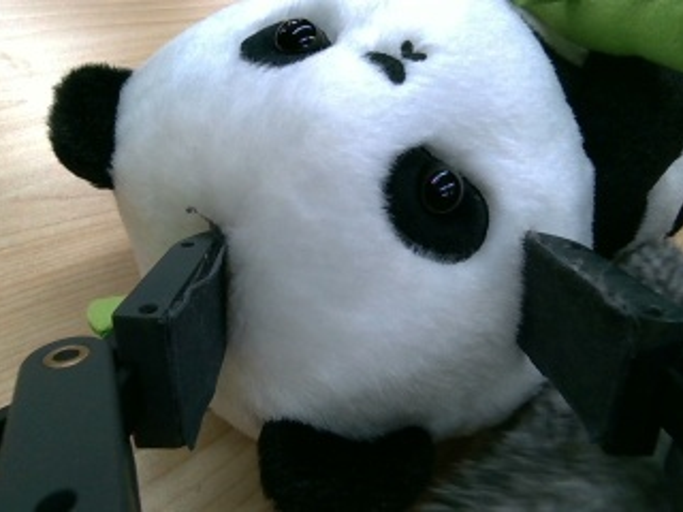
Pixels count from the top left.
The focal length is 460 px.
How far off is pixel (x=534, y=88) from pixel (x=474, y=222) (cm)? 4.2 centimetres
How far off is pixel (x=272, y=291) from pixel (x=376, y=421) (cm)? 3.5 centimetres
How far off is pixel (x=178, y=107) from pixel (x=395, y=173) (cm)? 5.6 centimetres
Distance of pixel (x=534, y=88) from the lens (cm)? 11.1 centimetres
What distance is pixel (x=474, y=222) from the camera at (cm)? 9.2 centimetres
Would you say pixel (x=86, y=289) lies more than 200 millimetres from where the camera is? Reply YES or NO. NO
